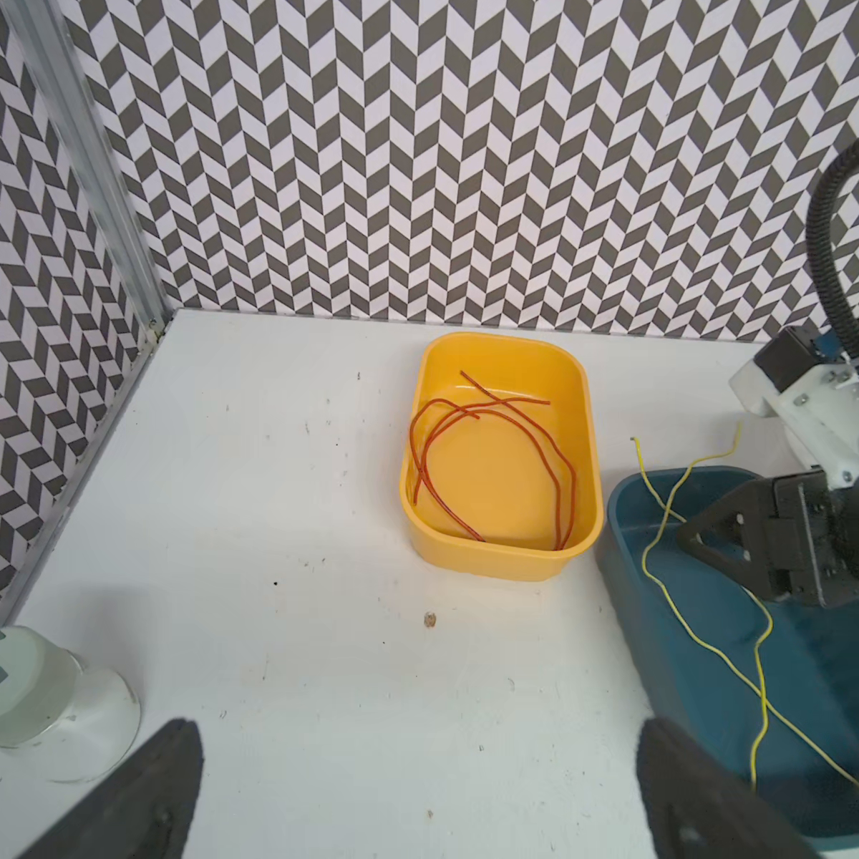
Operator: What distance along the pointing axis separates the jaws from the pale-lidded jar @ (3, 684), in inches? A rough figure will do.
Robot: 5 in
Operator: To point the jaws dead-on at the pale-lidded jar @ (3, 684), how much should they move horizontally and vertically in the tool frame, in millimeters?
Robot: Left 218 mm, down 128 mm
